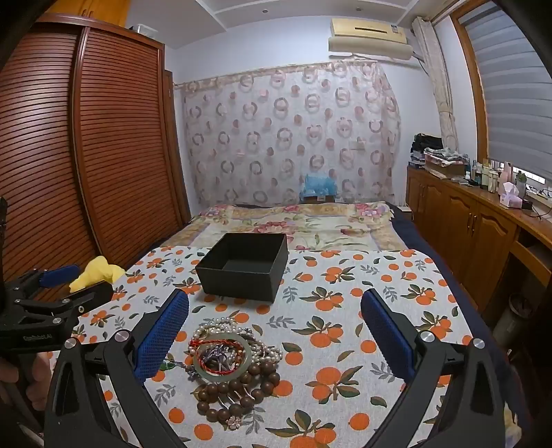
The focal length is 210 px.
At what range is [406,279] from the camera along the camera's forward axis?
31.6cm

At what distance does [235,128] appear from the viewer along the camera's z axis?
202.2cm

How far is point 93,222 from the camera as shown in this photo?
2.321ft

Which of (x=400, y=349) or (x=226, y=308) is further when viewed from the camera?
(x=226, y=308)

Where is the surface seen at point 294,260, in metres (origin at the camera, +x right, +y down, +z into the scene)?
(0.040, 0.055, 0.421)

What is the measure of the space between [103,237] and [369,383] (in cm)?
110.2

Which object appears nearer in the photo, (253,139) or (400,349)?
(400,349)

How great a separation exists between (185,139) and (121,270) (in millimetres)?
1953

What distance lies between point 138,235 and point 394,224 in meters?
1.51

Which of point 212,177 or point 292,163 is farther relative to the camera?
point 212,177

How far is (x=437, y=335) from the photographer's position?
20.0 centimetres

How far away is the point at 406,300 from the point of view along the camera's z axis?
0.895ft

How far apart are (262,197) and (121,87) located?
1775mm

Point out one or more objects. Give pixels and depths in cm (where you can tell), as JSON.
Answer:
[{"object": "slatted wooden wardrobe", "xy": [104, 155], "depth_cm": 73.4}, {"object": "brown wooden bead bracelet", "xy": [238, 393]}, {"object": "pale jade bangle", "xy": [223, 357]}]

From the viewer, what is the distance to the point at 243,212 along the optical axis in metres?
1.56

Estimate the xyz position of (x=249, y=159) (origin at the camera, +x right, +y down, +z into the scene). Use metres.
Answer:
(-0.267, -0.770, 2.146)

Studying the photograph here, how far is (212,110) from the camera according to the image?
1959 millimetres

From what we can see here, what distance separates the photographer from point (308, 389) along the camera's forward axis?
182mm
